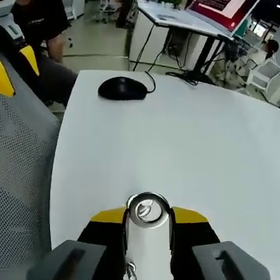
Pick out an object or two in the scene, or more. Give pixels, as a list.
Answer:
- flat metal washer (148, 209)

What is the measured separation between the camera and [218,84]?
6.498 feet

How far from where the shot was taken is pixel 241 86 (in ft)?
6.266

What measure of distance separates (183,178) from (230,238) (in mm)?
159

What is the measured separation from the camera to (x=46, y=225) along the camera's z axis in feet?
0.647

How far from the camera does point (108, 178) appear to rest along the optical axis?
0.769ft

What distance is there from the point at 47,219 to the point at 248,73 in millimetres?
2348

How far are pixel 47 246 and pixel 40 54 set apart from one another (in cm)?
78.4

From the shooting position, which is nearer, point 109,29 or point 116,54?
point 116,54

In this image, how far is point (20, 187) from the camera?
0.563ft

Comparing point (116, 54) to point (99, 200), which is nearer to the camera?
point (99, 200)

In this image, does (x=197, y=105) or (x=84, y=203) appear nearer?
(x=84, y=203)

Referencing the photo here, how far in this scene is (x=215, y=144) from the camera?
0.309 meters

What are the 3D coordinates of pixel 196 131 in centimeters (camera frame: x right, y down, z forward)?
(12.6, -1.9, 31.9)

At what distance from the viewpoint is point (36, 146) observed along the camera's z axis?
0.728 feet

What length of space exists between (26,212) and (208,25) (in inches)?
27.16

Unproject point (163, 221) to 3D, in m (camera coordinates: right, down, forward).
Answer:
(0.021, 0.074, 0.120)

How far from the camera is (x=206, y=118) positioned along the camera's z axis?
35.1 centimetres
